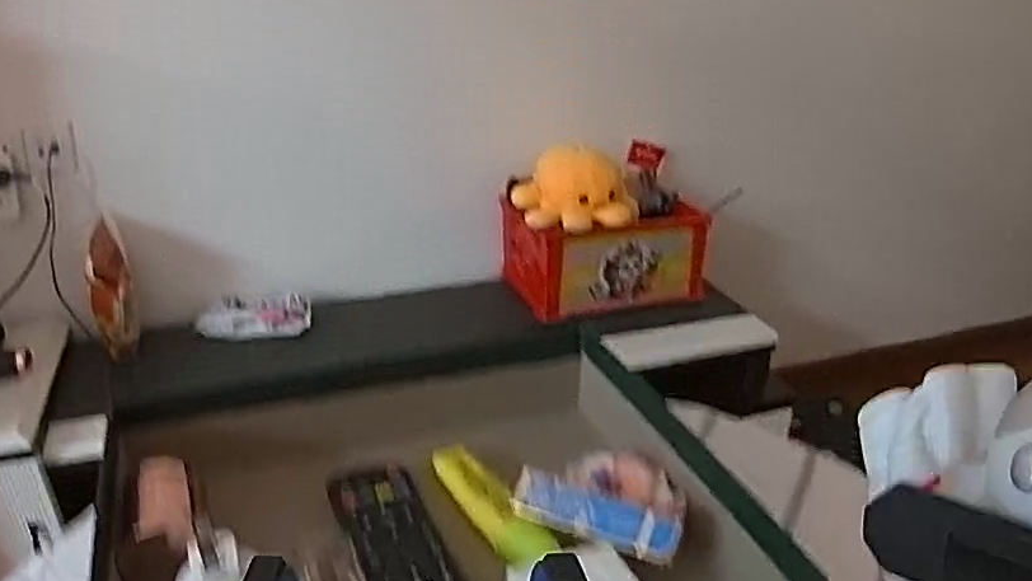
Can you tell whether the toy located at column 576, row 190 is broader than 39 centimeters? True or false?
False

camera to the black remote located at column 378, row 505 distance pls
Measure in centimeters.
About 38.5 centimeters

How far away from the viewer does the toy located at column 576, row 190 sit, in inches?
About 47.8 inches

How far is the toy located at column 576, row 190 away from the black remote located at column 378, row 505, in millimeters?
About 948 millimeters

